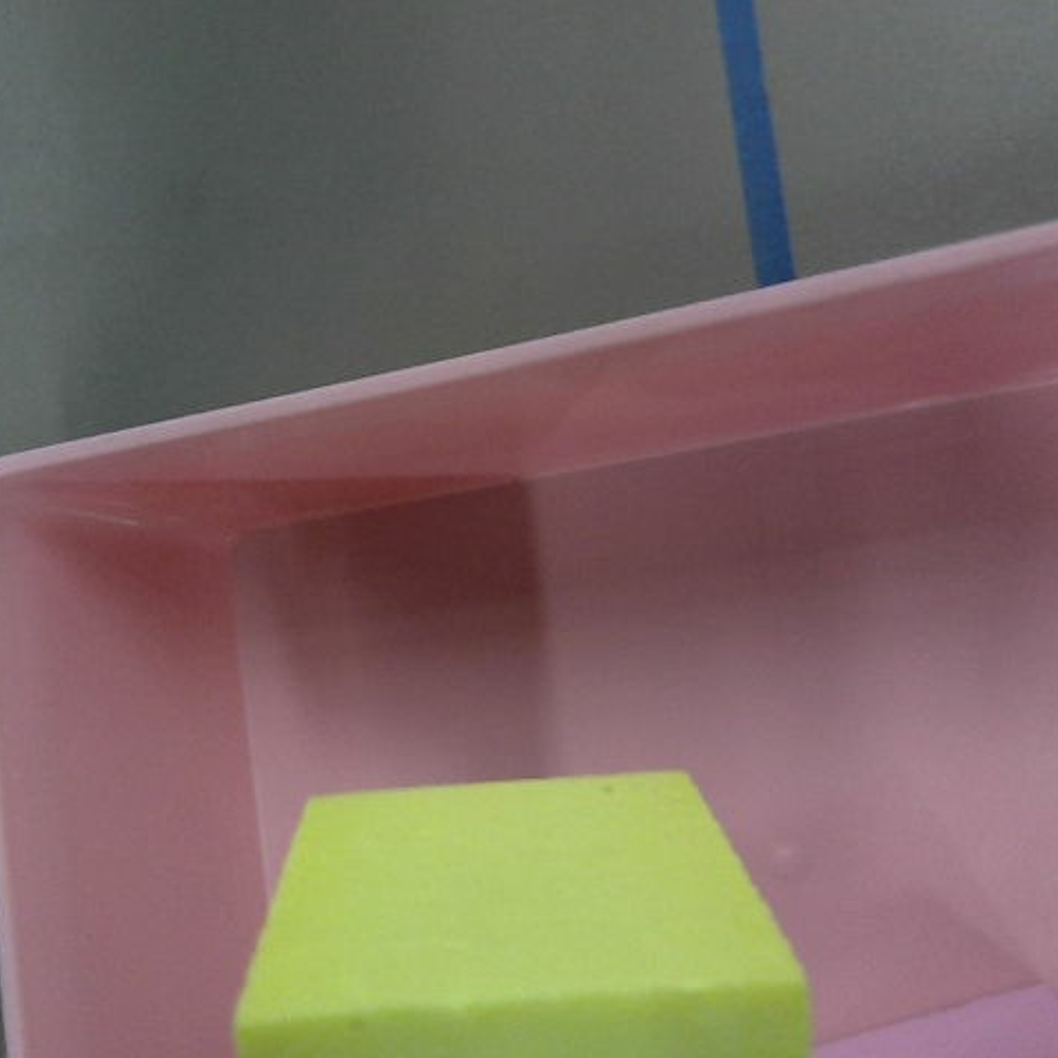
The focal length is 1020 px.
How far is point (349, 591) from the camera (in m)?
0.299
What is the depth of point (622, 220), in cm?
28.3
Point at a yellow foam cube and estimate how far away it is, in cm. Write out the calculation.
Location: (522, 914)
Edges: (271, 914), (772, 914)
Span in pixels = 772 - 271 = 501 px
Physical span ≈ 4.9 cm
Depth = focal length * physical span / span in pixels = 1020 * 4.9 / 501 = 10.0 cm
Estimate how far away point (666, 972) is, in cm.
9.1
